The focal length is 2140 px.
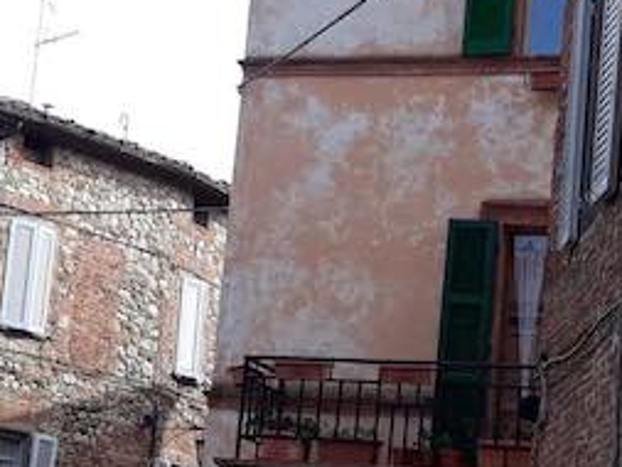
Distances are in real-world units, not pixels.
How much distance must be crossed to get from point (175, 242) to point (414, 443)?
11.0 meters

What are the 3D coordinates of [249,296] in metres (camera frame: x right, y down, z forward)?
(-0.52, 0.53, 18.22)

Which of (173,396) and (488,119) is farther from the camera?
(173,396)

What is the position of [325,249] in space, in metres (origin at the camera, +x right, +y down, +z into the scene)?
(0.12, 0.13, 18.12)

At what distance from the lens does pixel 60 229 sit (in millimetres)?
25757

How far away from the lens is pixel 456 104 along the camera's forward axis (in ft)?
59.2

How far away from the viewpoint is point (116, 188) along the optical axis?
26.5 m

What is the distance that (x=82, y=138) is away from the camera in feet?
84.4

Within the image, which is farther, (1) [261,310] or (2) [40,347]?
(2) [40,347]

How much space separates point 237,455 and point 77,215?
9041mm

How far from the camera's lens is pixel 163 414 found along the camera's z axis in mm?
27597

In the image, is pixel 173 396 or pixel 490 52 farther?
pixel 173 396

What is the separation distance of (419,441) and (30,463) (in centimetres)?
941

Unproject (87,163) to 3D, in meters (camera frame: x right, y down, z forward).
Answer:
(-2.72, -0.85, 26.13)

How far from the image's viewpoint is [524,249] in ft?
57.6

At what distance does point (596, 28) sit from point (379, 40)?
744 cm

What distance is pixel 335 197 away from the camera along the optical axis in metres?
18.2

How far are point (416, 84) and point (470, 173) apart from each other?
94 cm

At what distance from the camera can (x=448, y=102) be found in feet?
59.2

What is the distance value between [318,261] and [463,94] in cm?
187

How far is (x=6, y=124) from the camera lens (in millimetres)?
24952
